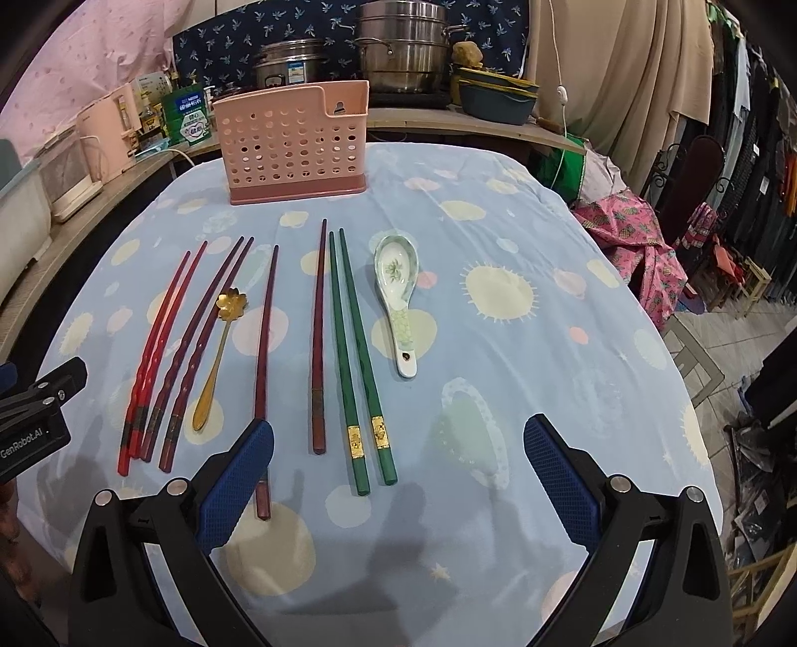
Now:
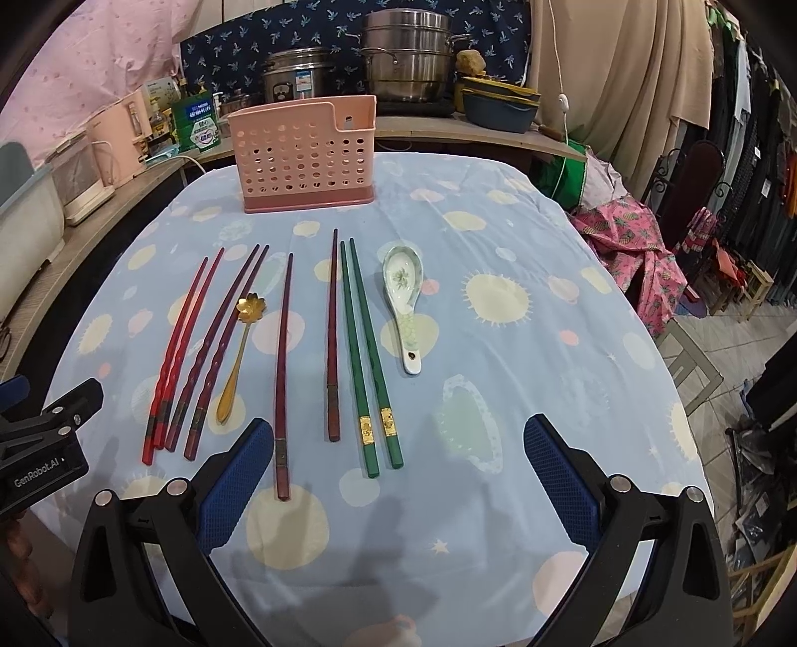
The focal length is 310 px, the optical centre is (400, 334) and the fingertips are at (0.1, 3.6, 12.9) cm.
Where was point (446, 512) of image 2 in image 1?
[446, 533]
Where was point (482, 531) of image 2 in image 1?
[488, 553]
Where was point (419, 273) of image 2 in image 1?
[414, 265]
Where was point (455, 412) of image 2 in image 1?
[455, 421]
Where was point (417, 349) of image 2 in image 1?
[412, 349]
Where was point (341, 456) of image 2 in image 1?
[328, 470]
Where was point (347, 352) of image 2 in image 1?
[334, 352]
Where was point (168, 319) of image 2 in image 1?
[147, 317]
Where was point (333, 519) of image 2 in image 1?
[319, 541]
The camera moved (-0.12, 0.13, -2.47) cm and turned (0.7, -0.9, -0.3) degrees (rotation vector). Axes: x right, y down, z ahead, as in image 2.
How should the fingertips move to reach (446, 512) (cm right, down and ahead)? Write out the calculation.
Match in image 1: (446, 533)
Lens distortion: too large to triangulate
Depth ≈ 15.8 cm
Right of the camera ≈ 2.7 cm
Down from the camera ≈ 10.4 cm
From the fingertips = (right, down, depth) − fingertips = (2.7, 10.4, 15.8) − (0.1, 3.6, 12.9) = (2.6, 6.8, 2.9) cm
Between the fingers? no
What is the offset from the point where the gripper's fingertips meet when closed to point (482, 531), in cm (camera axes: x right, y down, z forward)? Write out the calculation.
Match in image 1: (488, 553)
Lens distortion: too large to triangulate
Depth ≈ 14.9 cm
Right of the camera ≈ 4.8 cm
Down from the camera ≈ 11.5 cm
From the fingertips = (right, down, depth) − fingertips = (4.8, 11.5, 14.9) − (0.1, 3.6, 12.9) = (4.7, 7.9, 2.0) cm
Between the fingers? no
